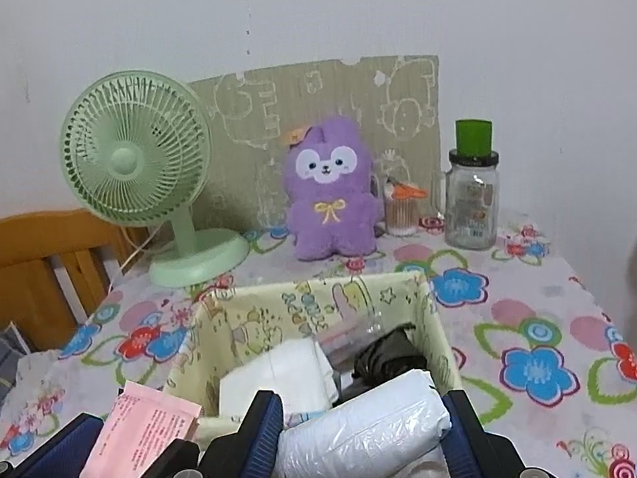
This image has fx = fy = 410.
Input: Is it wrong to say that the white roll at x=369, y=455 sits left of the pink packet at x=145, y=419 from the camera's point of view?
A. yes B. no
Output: A.
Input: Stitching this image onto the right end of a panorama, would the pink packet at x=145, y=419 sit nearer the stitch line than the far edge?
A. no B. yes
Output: B.
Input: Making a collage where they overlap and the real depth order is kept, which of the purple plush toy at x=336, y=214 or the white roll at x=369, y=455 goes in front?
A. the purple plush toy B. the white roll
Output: B.
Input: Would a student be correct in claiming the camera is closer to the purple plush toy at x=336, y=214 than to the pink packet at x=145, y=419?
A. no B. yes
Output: A.
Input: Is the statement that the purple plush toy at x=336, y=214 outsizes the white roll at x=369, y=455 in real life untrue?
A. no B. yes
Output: A.
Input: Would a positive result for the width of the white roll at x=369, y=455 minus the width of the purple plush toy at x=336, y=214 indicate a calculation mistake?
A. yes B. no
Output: A.
